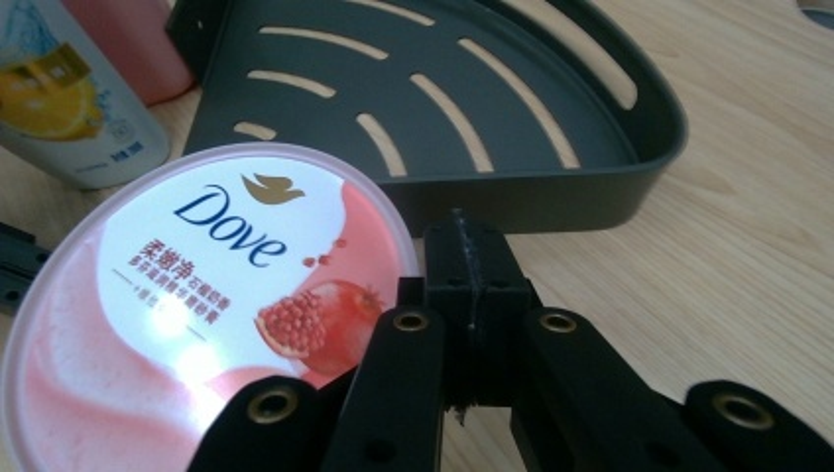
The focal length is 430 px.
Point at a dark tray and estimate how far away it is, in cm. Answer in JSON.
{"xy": [539, 193], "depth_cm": 16.0}
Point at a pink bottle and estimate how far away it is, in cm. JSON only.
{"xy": [122, 24], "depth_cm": 19.5}
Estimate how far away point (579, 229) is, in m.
0.18
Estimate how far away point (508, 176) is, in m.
0.15
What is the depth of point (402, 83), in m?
0.23
